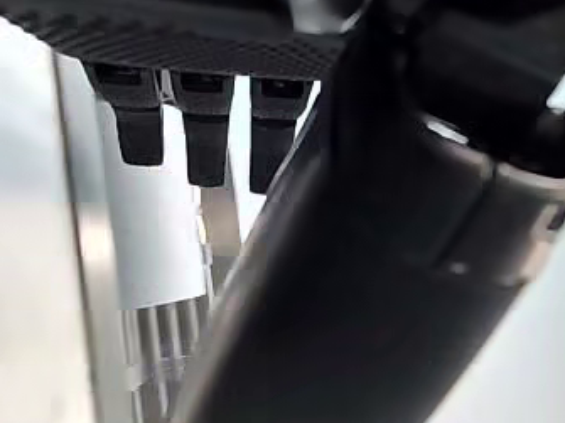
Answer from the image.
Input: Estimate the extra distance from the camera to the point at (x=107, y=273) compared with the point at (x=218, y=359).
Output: 4.0 inches
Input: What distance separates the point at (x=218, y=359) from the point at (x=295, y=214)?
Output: 1.0 inches
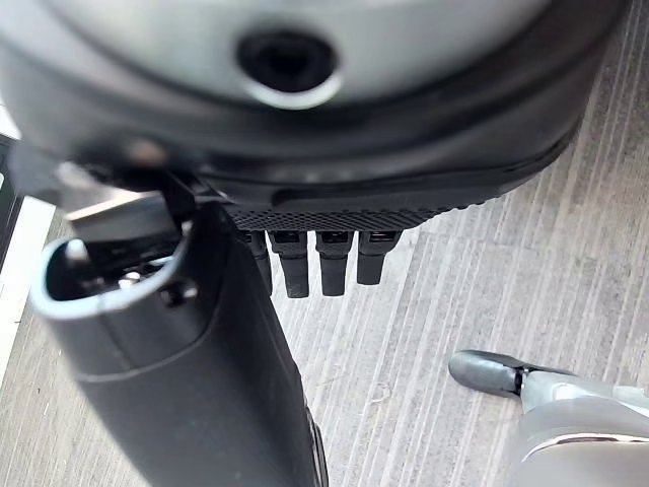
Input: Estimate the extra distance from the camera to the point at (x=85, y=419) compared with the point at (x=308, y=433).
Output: 36.9 inches
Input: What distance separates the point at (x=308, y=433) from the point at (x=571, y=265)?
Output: 22.3 inches
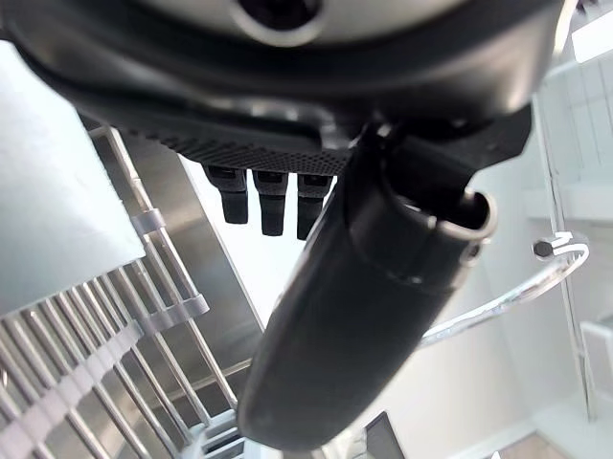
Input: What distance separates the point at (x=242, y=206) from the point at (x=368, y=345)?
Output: 4.4 inches
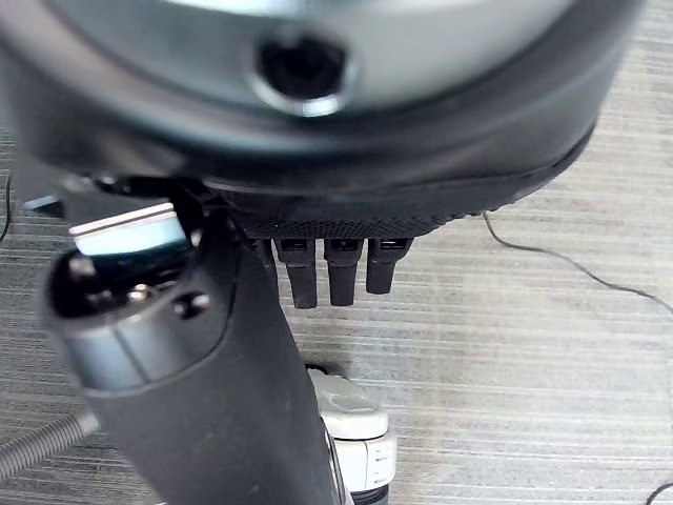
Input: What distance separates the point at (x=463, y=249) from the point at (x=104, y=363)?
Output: 24.4 inches
